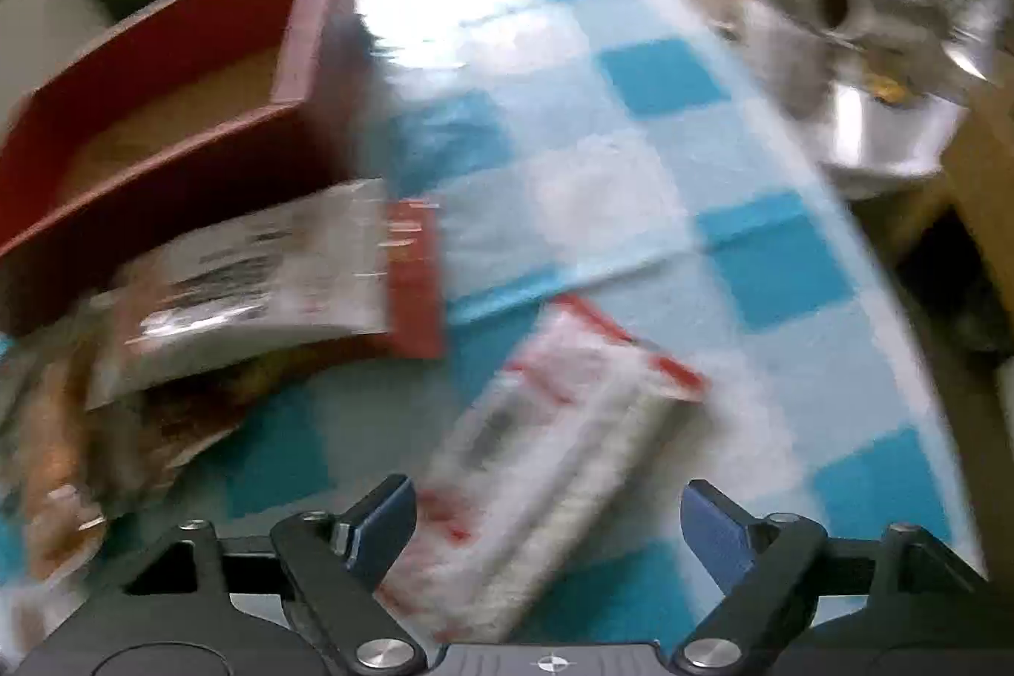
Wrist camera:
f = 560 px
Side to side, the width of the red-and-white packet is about 6.0 centimetres.
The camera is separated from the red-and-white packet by 17.9 centimetres.
